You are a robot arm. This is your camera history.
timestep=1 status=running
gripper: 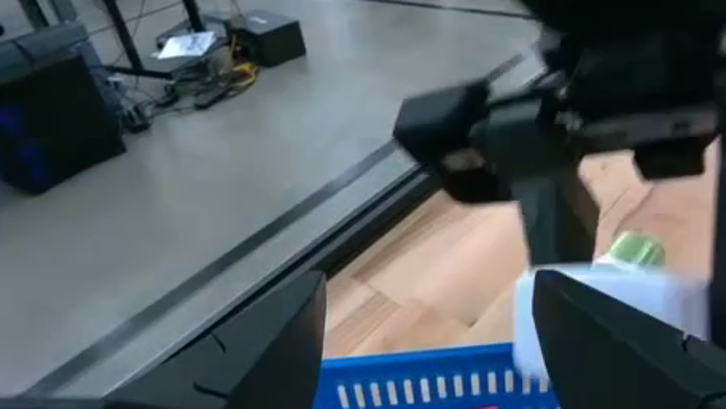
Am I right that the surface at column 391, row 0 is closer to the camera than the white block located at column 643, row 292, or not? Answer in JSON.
{"estimate": false}
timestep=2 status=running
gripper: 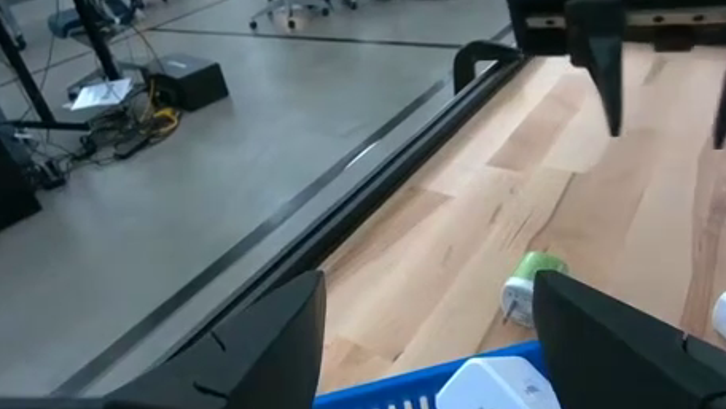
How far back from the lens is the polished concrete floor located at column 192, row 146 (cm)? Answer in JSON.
{"estimate_cm": 260}
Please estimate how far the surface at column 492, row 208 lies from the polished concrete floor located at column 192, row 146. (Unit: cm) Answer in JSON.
{"estimate_cm": 242}
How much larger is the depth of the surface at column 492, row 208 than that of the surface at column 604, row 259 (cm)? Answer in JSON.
{"estimate_cm": 7}
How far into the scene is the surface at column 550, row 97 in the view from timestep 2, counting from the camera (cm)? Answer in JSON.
{"estimate_cm": 53}
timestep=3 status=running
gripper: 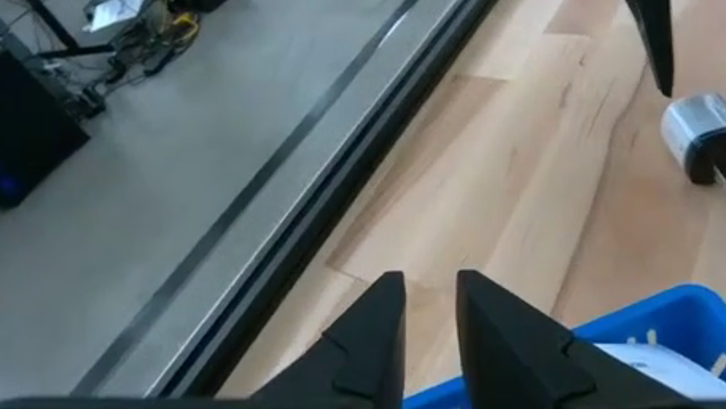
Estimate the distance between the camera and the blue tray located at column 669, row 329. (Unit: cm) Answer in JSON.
{"estimate_cm": 15}
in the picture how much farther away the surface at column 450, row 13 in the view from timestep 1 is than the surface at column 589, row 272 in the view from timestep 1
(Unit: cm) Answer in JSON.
{"estimate_cm": 310}
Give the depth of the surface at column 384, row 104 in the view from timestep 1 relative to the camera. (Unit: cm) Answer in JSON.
{"estimate_cm": 240}
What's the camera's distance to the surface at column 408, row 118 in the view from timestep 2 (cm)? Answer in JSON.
{"estimate_cm": 242}
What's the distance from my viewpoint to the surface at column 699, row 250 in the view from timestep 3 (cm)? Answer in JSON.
{"estimate_cm": 22}
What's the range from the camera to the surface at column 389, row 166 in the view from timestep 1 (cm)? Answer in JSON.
{"estimate_cm": 197}
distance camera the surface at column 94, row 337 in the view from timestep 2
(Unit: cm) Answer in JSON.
{"estimate_cm": 160}
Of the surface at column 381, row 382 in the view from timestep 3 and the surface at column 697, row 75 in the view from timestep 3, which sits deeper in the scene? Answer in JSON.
{"estimate": "surface at column 697, row 75 in the view from timestep 3"}
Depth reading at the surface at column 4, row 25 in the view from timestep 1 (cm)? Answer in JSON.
{"estimate_cm": 313}
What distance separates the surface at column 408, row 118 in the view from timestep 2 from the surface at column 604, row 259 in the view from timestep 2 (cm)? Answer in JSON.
{"estimate_cm": 214}
